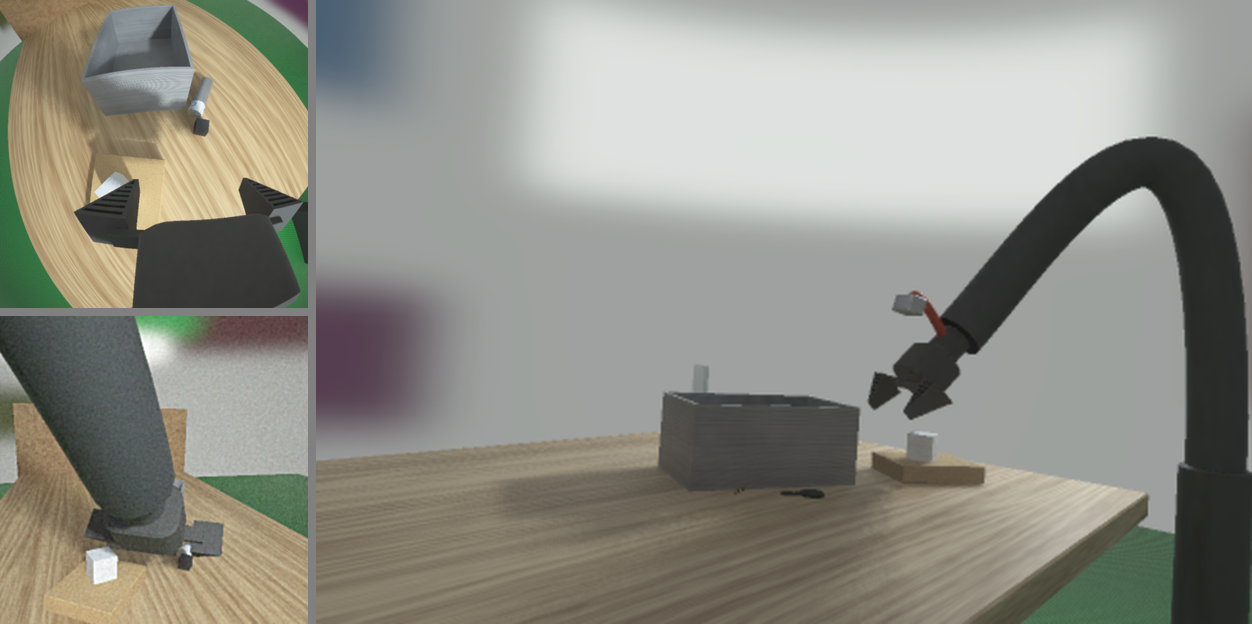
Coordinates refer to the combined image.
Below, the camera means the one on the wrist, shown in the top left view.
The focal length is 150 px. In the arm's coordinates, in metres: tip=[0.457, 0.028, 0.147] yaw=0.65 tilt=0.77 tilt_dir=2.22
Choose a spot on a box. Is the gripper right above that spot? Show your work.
Box: at (131, 171)
Going straight down, the gripper lands at: (182, 187)
Offset right in the picture ~ -0.063 m
Offset up in the picture ~ 0.019 m
Picture right, in the arm's axes = (cos(yaw), sin(yaw)) = (cos(0.65), sin(0.65)) = (0.796, 0.605)
Picture up, in the arm's axes = (-sin(yaw), cos(yaw)) = (-0.605, 0.796)
Move = offset right * picture right + offset up * picture up = -0.063 * (0.796, 0.605) + 0.019 * (-0.605, 0.796) = (-0.062, -0.023) m
Target = tip + move = (0.457, 0.028) + (-0.062, -0.023) = (0.395, 0.005) m
Distance to move = sqrt((-0.062)**2 + (-0.023)**2) = 0.066 m
Lined up (within 0.02 m)? 0.066 >= 0.02, so no
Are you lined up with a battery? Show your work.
Battery: at (201, 97)
Going straight down, the gripper lands at: (182, 187)
Offset right in the picture ~ 0.027 m
Offset up in the picture ~ 0.124 m
Picture right, in the arm's axes = (cos(yaw), sin(yaw)) = (cos(0.65), sin(0.65)) = (0.796, 0.605)
Picture up, in the arm's axes = (-sin(yaw), cos(yaw)) = (-0.605, 0.796)
Move = offset right * picture right + offset up * picture up = 0.027 * (0.796, 0.605) + 0.124 * (-0.605, 0.796) = (-0.054, 0.115) m
Target = tip + move = (0.457, 0.028) + (-0.054, 0.115) = (0.403, 0.143) m
Distance to move = sqrt((-0.054)**2 + 0.115**2) = 0.127 m
Lined up (within 0.02 m)? 0.127 >= 0.02, so no
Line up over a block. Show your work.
Block: at (201, 127)
Going straight down, the gripper lands at: (182, 187)
Offset right in the picture ~ 0.024 m
Offset up in the picture ~ 0.077 m
Picture right, in the arm's axes = (cos(yaw), sin(yaw)) = (cos(0.65), sin(0.65)) = (0.796, 0.605)
Picture up, in the arm's axes = (-sin(yaw), cos(yaw)) = (-0.605, 0.796)
Move = offset right * picture right + offset up * picture up = 0.024 * (0.796, 0.605) + 0.077 * (-0.605, 0.796) = (-0.027, 0.076) m
Target = tip + move = (0.457, 0.028) + (-0.027, 0.076) = (0.430, 0.104) m
Distance to move = sqrt((-0.027)**2 + 0.076**2) = 0.081 m
Lined up to begin with (within 0.02 m)? 0.081 >= 0.02, so no
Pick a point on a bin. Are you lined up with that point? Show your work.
Bin: at (140, 49)
Going straight down, the gripper lands at: (182, 187)
Offset right in the picture ~ -0.076 m
Offset up in the picture ~ 0.259 m
Picture right, in the arm's axes = (cos(yaw), sin(yaw)) = (cos(0.65), sin(0.65)) = (0.796, 0.605)
Picture up, in the arm's axes = (-sin(yaw), cos(yaw)) = (-0.605, 0.796)
Move = offset right * picture right + offset up * picture up = -0.076 * (0.796, 0.605) + 0.259 * (-0.605, 0.796) = (-0.217, 0.160) m
Target = tip + move = (0.457, 0.028) + (-0.217, 0.160) = (0.240, 0.188) m
Distance to move = sqrt((-0.217)**2 + 0.160**2) = 0.270 m
Lined up (within 0.02 m)? 0.270 >= 0.02, so no
